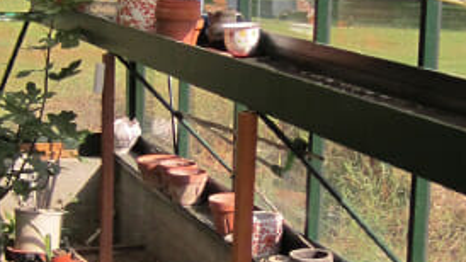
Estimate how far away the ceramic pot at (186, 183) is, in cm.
612.9
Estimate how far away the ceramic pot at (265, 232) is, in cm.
523.8
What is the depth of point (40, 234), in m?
6.332
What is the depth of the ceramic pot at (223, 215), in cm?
562.9
